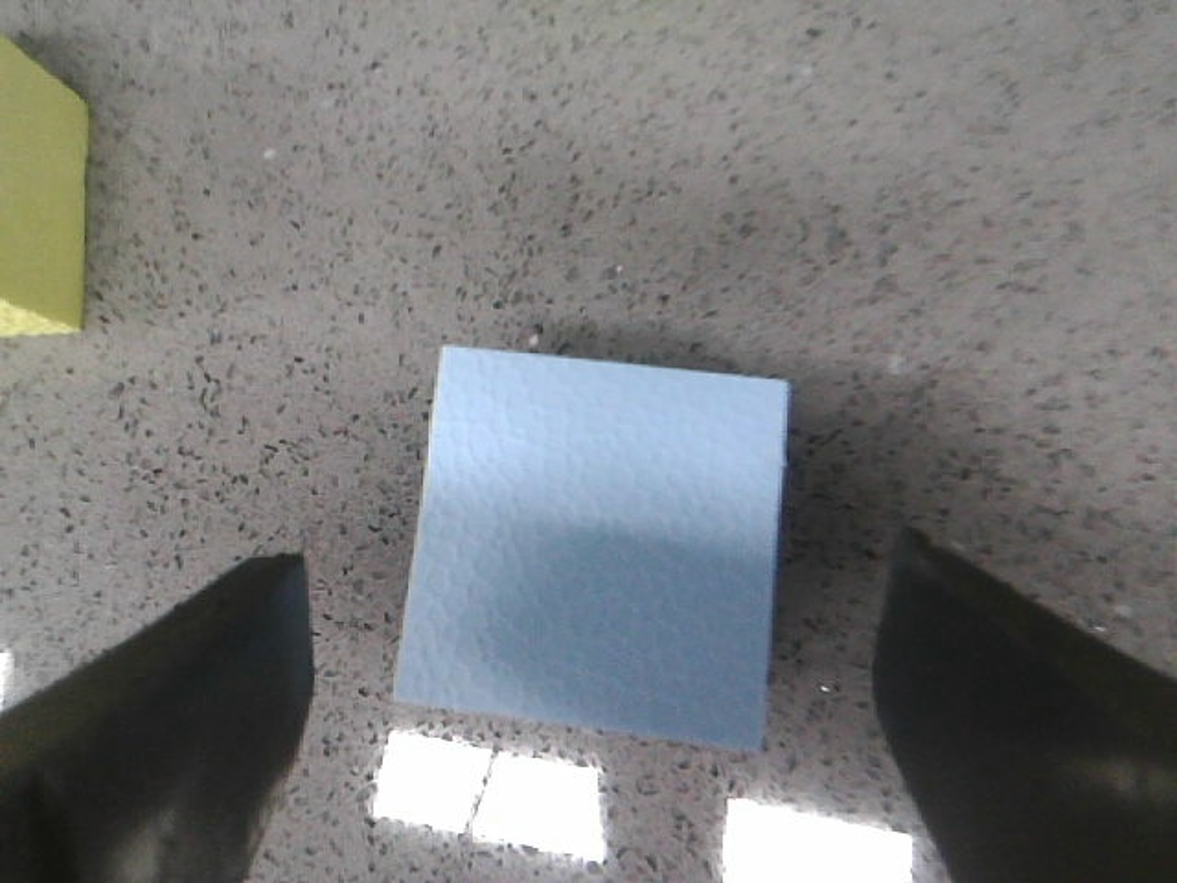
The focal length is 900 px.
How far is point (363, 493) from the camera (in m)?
0.22
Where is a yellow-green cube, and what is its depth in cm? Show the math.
Position in the image: (41, 205)
Edge pixels: (45, 68), (45, 333)
Span in the image = 333 - 68 = 265 px
True span ≈ 6.4 cm
Depth = focal length × true span / span in the image = 900 × 6.4 / 265 = 21.7 cm
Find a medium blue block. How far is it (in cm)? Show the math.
Position in the image: (593, 541)
Edge pixels: (577, 727), (616, 363)
Span in the image = √((616 - 577)² + (727 - 363)²) = 366 px
True span ≈ 6.0 cm
Depth = focal length × true span / span in the image = 900 × 6.0 / 366 = 14.8 cm
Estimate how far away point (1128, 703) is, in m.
0.07
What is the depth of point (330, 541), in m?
0.21
